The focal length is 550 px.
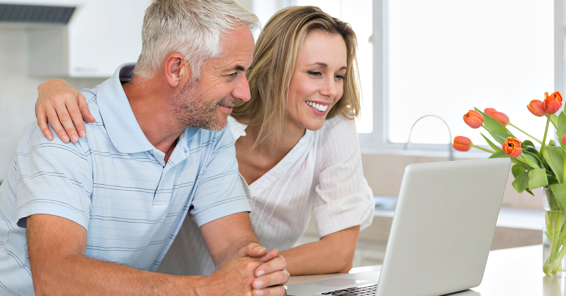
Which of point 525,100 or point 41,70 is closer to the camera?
point 525,100

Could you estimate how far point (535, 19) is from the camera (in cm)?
280

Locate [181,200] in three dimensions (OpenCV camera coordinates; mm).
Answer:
(-248, 128, 1335)

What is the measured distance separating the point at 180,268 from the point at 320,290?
0.70 meters

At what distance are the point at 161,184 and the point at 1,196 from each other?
1.15 feet

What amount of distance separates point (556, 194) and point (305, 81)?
728 mm

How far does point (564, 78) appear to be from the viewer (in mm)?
2654

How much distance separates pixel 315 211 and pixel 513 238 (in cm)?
103

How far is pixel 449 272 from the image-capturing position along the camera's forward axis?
1053 mm

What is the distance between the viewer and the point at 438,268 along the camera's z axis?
3.34 feet

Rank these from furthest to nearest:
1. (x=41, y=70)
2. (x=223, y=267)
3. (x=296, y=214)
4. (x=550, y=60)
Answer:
(x=41, y=70), (x=550, y=60), (x=296, y=214), (x=223, y=267)

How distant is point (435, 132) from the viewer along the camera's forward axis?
10.7 ft

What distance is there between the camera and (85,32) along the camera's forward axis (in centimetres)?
347

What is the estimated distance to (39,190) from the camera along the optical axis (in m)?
1.04

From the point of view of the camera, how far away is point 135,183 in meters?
1.22

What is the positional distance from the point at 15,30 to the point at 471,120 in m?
3.24

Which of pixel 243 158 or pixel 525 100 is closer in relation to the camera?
pixel 243 158

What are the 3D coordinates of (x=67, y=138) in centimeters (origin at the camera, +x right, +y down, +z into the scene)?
(-43, -2, 110)

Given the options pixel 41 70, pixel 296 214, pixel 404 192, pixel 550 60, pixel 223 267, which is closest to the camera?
pixel 404 192

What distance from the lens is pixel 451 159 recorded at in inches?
112

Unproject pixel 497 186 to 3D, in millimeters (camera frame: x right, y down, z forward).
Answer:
(423, 76, 1079)

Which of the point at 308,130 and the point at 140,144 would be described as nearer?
the point at 140,144

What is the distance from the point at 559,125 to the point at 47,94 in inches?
45.0
